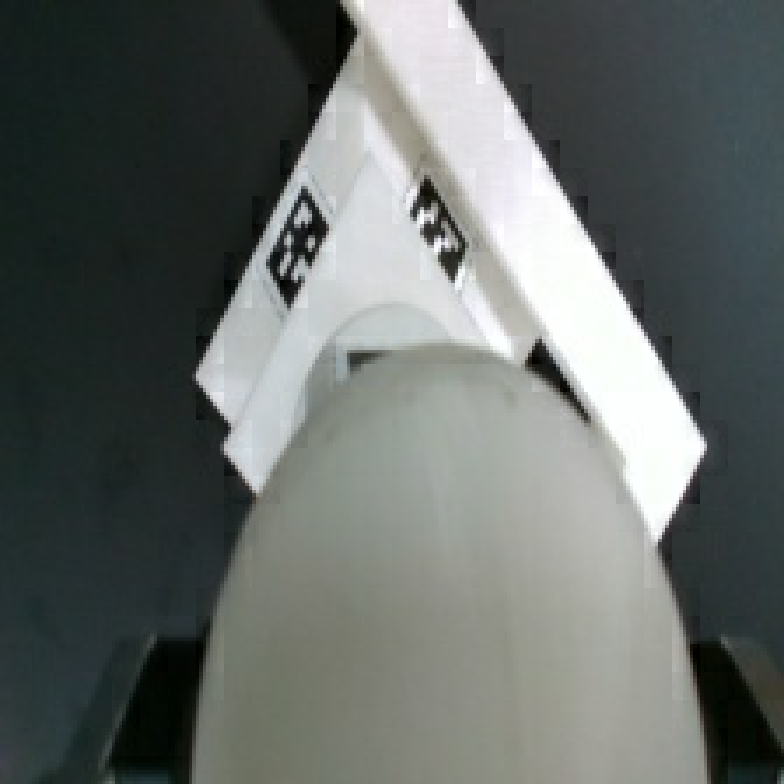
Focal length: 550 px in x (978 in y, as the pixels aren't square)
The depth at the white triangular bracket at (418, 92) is 6.3 inches.
